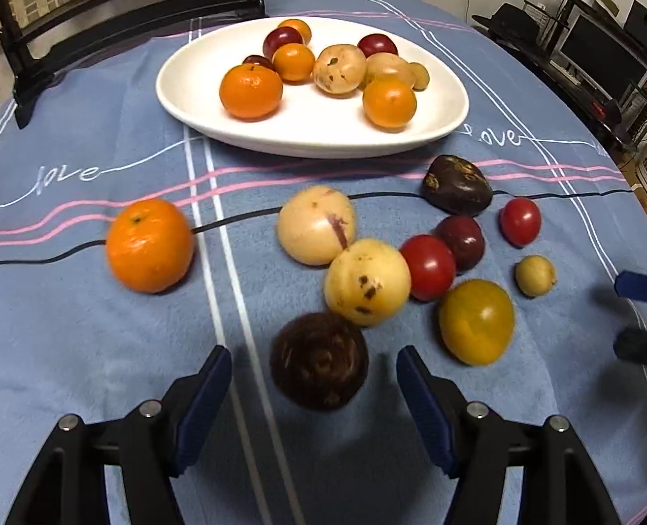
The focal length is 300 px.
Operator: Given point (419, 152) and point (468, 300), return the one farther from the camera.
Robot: point (419, 152)
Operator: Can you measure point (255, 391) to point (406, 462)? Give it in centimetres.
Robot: 7.6 cm
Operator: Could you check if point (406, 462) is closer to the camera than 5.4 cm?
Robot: no
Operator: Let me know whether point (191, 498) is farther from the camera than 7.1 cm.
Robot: yes
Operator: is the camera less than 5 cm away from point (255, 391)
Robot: no
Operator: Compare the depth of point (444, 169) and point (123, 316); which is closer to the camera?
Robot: point (123, 316)
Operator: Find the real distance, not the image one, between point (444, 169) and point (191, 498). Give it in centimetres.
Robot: 22.3 cm
